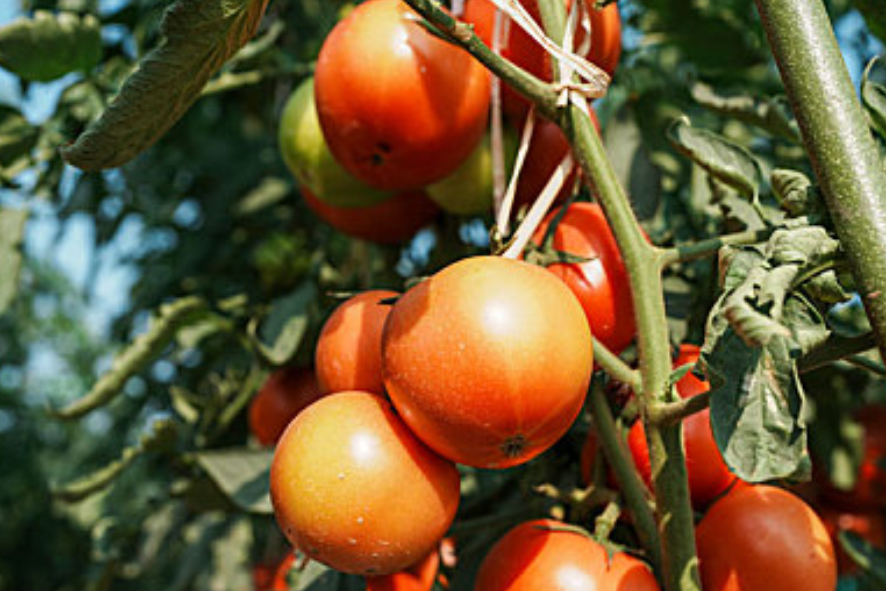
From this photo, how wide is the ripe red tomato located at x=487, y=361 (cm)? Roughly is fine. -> It's about 6 cm across.
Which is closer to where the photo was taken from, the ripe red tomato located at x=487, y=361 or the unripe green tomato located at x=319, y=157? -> The ripe red tomato sits closer.
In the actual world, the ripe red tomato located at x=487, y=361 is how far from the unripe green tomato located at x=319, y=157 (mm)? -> It comes to 184 mm.
